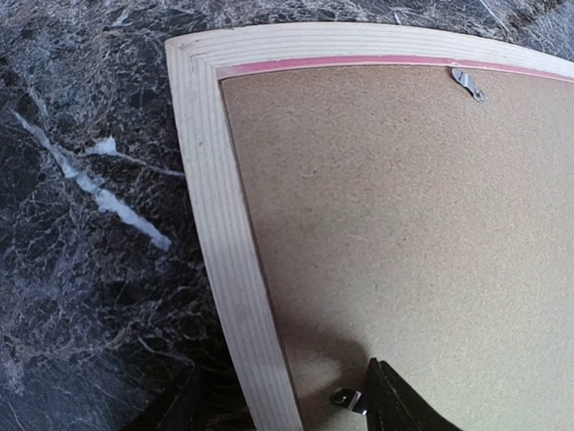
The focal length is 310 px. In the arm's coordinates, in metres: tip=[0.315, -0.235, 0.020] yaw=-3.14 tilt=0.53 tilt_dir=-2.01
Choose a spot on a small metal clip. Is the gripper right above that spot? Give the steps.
Small metal clip: pixel (461, 76)
Spot straight below the gripper: (286, 379)
Error right in the image ~ 0.087 m
Error up in the image ~ 0.119 m
Image right, in the arm's axes = (cos(yaw), sin(yaw)) = (cos(-3.14), sin(-3.14)) = (-1.000, -0.002)
Image up, in the arm's axes = (-sin(yaw), cos(yaw)) = (0.002, -1.000)
Move = error right * image right + error up * image up = 0.087 * (-1.000, -0.002) + 0.119 * (0.002, -1.000) = (-0.087, -0.119) m
Target = tip + move = (0.315, -0.235) + (-0.087, -0.119) = (0.228, -0.354) m
Length of the move = sqrt((-0.087)**2 + (-0.119)**2) = 0.147 m
Lined up (within 0.02 m)? 0.147 >= 0.02, so no
